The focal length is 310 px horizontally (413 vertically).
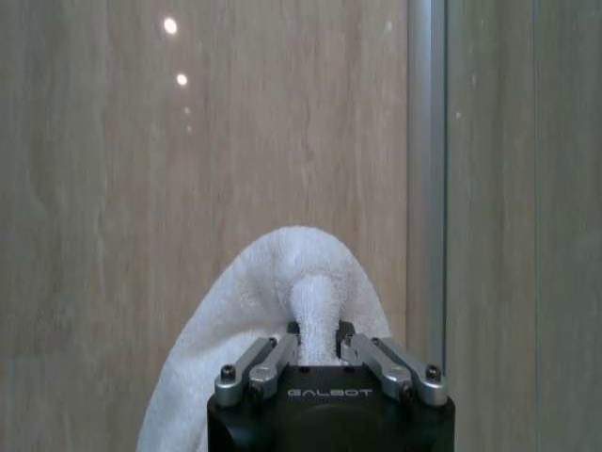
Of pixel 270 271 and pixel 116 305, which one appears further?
pixel 116 305

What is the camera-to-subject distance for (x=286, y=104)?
35.8 centimetres

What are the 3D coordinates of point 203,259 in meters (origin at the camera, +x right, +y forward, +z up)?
(-0.110, 0.336, -0.023)

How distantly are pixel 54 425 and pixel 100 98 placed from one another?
0.807ft

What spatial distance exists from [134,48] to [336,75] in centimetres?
22.0

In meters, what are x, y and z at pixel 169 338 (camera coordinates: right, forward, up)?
(-0.144, 0.328, -0.086)

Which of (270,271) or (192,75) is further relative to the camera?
(192,75)

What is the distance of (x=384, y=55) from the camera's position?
0.387 m

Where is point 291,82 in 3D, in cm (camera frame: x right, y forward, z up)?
(-1.5, 35.9, 13.1)

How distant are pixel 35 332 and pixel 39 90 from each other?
17.5cm

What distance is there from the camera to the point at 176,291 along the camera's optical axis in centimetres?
32.9

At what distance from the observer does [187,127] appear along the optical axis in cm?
33.1

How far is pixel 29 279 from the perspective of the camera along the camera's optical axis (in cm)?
29.3

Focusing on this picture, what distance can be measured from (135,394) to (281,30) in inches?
13.42

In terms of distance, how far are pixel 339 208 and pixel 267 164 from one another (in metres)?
0.094

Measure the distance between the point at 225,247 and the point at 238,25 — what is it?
0.614ft

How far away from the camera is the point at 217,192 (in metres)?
0.340

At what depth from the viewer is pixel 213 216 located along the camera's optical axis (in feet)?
1.112

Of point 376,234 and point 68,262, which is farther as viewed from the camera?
point 376,234

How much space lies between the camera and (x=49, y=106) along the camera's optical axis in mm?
296

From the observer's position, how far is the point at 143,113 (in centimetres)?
31.9
